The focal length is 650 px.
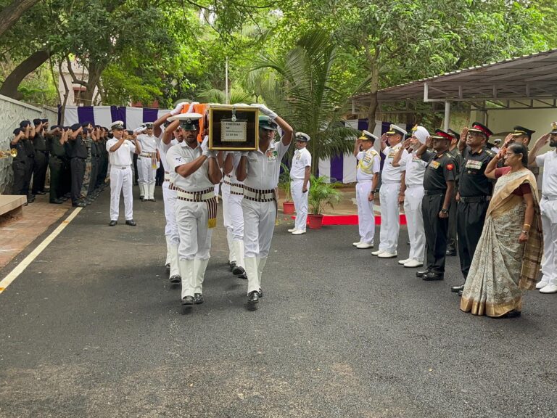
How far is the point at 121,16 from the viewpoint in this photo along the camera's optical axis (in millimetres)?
15650

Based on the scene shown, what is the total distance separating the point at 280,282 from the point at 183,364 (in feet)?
9.85

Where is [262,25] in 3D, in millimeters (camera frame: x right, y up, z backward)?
(-744, 8477, -29878)

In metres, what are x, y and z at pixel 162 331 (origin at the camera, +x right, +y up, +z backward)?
(-0.99, -1.04, -5.57)

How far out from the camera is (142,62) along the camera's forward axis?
20.1 meters

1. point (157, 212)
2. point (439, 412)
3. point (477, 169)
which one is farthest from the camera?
point (157, 212)

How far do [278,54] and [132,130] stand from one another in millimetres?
6464

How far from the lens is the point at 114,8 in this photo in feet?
54.2

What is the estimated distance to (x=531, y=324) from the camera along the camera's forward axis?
594cm

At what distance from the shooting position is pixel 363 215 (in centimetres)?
1069

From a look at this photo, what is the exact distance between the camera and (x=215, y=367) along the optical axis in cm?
465

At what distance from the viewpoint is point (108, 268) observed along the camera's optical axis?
8345mm

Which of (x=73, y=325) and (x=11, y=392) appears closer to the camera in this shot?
(x=11, y=392)

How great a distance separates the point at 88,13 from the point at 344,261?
9805 millimetres

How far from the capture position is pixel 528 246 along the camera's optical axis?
623 cm

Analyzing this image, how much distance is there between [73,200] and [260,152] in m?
9.85

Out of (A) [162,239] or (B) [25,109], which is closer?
(A) [162,239]

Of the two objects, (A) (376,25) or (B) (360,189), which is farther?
(A) (376,25)

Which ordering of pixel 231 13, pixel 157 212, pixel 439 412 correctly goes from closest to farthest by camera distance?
pixel 439 412 → pixel 157 212 → pixel 231 13

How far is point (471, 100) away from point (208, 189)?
1186 cm

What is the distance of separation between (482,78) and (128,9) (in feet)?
29.5

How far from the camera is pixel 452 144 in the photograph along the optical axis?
7998mm

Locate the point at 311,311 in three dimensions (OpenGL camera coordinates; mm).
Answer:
(321, -996, -6265)
